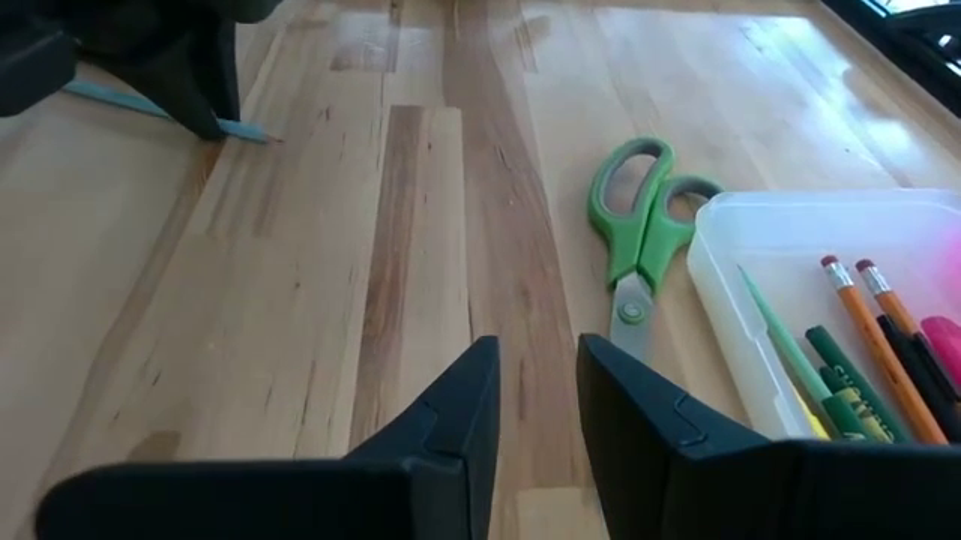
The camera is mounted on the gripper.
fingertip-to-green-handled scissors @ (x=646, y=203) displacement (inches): right 2.7 / up 0.0 / forward 5.8
